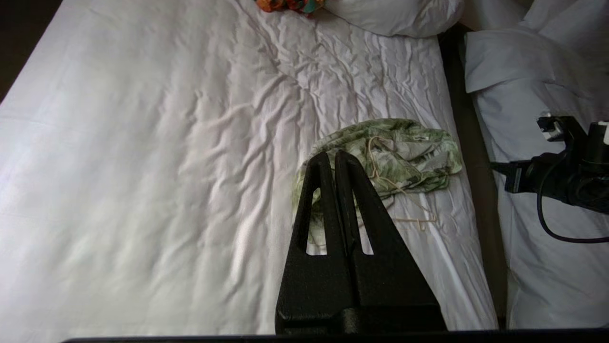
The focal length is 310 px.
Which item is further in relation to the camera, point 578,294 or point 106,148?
point 578,294

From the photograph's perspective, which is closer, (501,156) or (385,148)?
(385,148)

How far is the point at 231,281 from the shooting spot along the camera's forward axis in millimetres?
554

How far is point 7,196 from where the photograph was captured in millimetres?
450

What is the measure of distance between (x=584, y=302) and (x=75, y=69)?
1.713 m

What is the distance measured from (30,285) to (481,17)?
2.312 metres

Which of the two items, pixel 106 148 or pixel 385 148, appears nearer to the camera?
pixel 106 148

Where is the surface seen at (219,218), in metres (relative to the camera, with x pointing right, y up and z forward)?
(-0.165, -0.083, 0.592)

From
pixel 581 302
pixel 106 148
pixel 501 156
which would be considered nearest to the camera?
pixel 106 148

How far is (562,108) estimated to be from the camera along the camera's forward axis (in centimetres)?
145.8

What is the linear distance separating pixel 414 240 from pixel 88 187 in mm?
720

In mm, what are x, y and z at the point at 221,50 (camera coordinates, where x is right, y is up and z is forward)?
(-206, 311, 759)

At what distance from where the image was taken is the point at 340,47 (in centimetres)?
98.3

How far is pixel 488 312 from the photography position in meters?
0.813

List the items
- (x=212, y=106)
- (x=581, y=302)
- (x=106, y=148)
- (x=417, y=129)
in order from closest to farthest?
(x=106, y=148), (x=212, y=106), (x=417, y=129), (x=581, y=302)

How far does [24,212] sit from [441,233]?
893 mm

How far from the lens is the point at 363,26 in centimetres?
106.6

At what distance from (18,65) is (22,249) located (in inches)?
13.76

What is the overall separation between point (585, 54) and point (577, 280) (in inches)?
53.67

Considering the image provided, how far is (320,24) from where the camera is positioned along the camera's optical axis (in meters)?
0.985

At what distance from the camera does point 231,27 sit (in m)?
0.803

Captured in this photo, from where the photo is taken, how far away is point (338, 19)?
1034 millimetres

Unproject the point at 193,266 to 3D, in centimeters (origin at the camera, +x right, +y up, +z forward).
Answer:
(-19.6, -16.0, 53.5)
